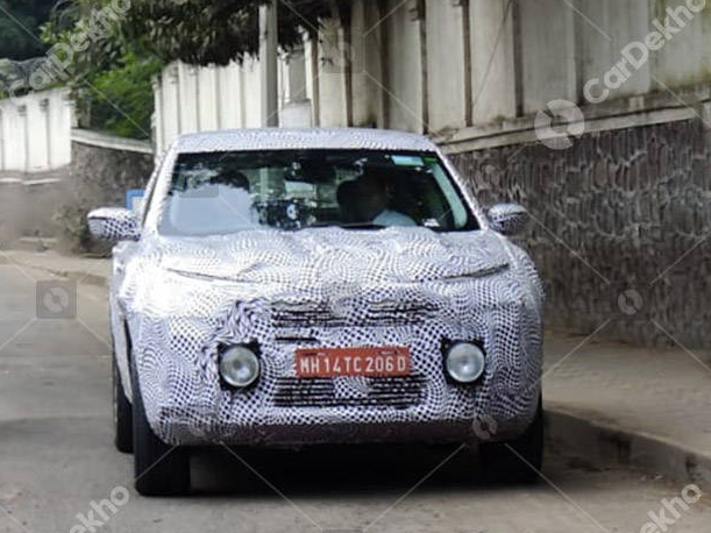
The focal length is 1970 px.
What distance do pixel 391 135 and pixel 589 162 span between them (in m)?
5.84

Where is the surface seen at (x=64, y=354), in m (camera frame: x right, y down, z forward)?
(-2.53, 0.76, 17.06)

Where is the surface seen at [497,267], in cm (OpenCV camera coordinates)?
(66, 0, 913)

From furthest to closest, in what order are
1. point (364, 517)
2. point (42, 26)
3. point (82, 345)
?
1. point (42, 26)
2. point (82, 345)
3. point (364, 517)

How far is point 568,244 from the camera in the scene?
55.2ft

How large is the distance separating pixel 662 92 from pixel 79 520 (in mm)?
7642

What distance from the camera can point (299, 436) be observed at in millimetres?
8720

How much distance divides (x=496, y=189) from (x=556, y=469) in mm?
8808

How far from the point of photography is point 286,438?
8720 millimetres

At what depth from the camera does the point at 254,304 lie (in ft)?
28.3

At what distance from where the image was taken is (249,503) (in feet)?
29.3

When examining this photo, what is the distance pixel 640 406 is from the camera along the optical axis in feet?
37.1

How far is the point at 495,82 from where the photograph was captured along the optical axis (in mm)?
18827

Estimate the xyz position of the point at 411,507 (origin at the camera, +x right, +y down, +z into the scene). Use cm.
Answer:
(25, 108, 877)

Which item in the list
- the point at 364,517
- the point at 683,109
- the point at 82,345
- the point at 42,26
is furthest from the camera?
the point at 42,26

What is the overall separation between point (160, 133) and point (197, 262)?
33.3 m

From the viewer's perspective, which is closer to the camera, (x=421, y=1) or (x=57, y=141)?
(x=421, y=1)

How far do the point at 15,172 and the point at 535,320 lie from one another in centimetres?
4211

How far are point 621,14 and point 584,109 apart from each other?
106cm

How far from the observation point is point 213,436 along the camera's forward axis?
28.5 feet

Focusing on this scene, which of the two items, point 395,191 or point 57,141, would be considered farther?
point 57,141

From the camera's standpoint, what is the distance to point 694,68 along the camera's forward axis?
1428 centimetres

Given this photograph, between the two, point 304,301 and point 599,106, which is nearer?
point 304,301
